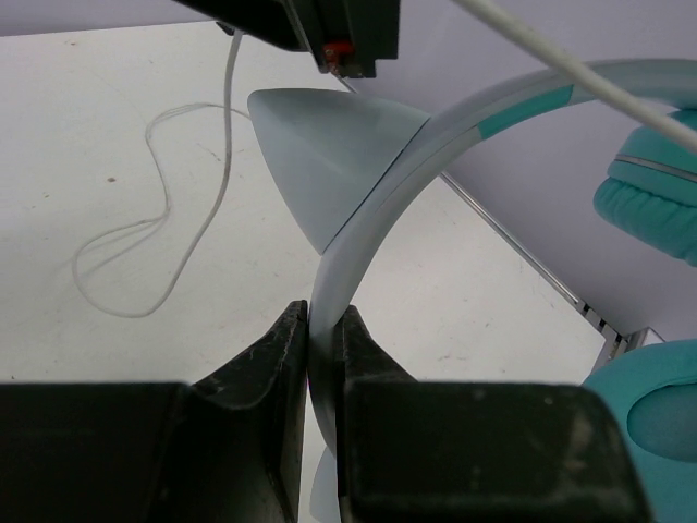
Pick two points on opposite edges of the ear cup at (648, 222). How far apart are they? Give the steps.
Physical span ≈ 1.3 cm
Opposite edges: (640, 240), (660, 198)
Span in the image = √((660 - 640)² + (240 - 198)²) = 47 px
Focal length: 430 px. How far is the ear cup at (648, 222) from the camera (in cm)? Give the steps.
Depth = focal length × physical span / span in the image = 430 × 1.3 / 47 = 11.9 cm
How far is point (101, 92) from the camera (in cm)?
45.8
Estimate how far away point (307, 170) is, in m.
0.117
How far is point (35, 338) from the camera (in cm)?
30.7
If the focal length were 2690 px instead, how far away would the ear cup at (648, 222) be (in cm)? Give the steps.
Depth = focal length × physical span / span in the image = 2690 × 1.3 / 47 = 74.4 cm
